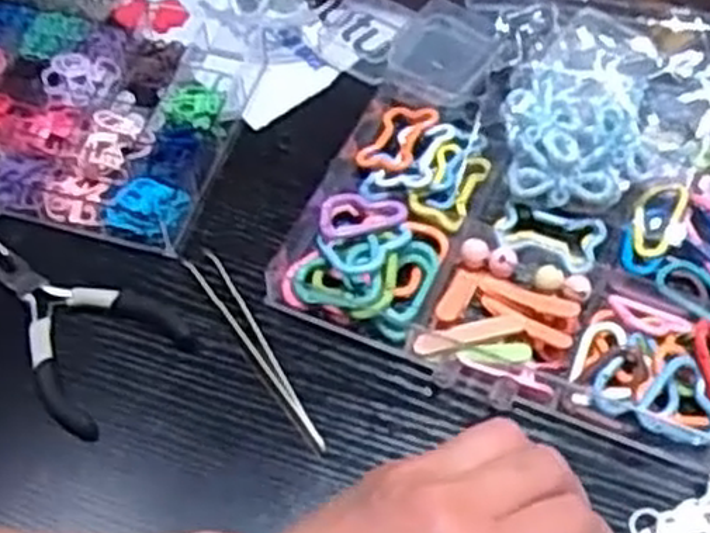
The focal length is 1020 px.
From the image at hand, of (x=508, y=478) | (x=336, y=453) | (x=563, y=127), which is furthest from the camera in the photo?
(x=563, y=127)

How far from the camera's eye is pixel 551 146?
1.584 feet

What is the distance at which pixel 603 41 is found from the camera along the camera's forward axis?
513mm

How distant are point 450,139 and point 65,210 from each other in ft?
0.638

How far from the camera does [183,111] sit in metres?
0.536

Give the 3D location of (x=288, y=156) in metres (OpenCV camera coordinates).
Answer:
(-0.034, -0.056, 0.529)

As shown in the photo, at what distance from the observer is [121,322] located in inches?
18.39

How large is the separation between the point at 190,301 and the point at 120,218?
0.059 metres

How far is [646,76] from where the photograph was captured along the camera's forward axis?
49.7cm

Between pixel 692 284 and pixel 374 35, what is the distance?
0.227 m

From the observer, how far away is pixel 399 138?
20.61 inches

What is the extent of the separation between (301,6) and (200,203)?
0.484ft

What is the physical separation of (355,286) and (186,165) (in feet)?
0.367

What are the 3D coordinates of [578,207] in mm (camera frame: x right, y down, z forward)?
(104, -27, 484)

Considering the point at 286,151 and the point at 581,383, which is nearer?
the point at 581,383

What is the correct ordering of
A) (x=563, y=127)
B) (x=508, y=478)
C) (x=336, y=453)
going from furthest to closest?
(x=563, y=127) → (x=336, y=453) → (x=508, y=478)

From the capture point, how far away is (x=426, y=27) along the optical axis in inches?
22.25

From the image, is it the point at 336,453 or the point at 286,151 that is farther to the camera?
the point at 286,151

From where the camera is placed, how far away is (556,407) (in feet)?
1.434

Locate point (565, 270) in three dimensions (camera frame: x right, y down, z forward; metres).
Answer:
(0.096, 0.002, 0.472)

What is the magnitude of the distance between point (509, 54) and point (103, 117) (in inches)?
8.25

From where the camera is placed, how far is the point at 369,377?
452mm

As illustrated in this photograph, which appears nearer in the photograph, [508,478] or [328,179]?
[508,478]
